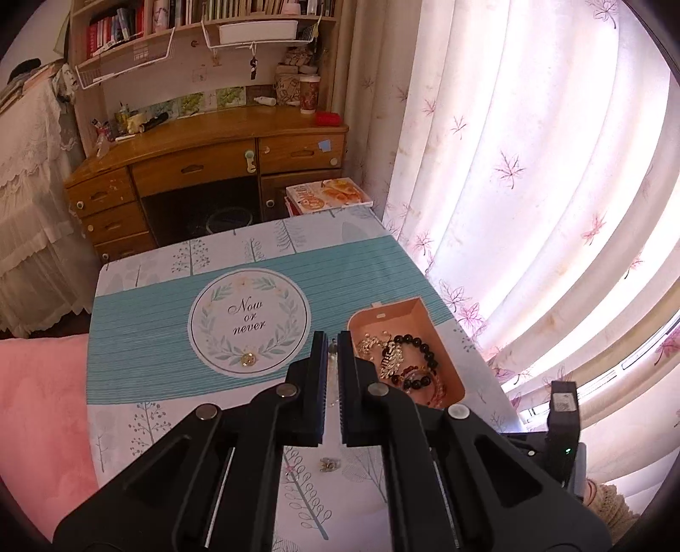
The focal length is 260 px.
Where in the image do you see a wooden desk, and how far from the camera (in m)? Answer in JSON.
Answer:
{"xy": [204, 161], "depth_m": 0.783}

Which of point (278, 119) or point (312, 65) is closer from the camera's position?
point (278, 119)

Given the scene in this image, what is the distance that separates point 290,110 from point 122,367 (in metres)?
1.115

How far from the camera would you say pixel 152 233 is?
0.876 meters

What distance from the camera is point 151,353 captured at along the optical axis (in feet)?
1.047

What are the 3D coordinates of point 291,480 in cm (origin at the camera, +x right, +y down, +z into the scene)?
(-5.0, 25.9, 23.4)

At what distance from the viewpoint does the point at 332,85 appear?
0.919 metres

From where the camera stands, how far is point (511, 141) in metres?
0.328

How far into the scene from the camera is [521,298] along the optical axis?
1.247 ft

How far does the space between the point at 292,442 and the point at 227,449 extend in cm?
2.1

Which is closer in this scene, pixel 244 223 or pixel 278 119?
pixel 278 119

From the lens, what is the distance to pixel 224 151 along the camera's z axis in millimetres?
785

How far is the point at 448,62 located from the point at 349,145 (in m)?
0.612

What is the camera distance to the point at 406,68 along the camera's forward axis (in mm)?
560

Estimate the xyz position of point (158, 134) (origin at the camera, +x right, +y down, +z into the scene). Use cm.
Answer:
(-73.2, -55.4, 81.1)

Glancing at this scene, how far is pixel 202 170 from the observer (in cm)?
80.1

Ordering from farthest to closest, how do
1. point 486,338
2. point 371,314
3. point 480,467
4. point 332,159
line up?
point 332,159
point 486,338
point 371,314
point 480,467

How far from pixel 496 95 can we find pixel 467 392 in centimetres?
49.5
